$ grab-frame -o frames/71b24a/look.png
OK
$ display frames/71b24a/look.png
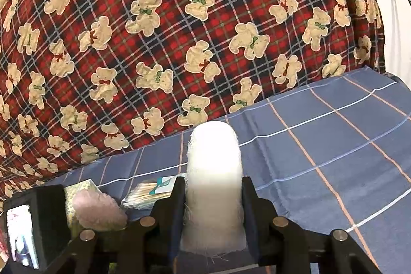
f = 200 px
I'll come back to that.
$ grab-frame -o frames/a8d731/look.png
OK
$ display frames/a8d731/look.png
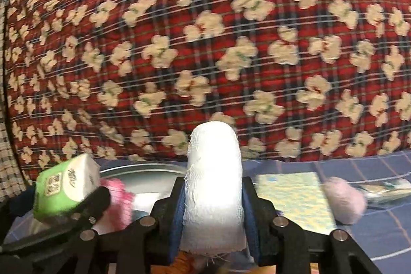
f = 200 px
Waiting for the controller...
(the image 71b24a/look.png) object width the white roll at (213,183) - 3.1 centimeters
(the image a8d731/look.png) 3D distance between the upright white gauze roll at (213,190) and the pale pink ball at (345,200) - 18.7 centimeters
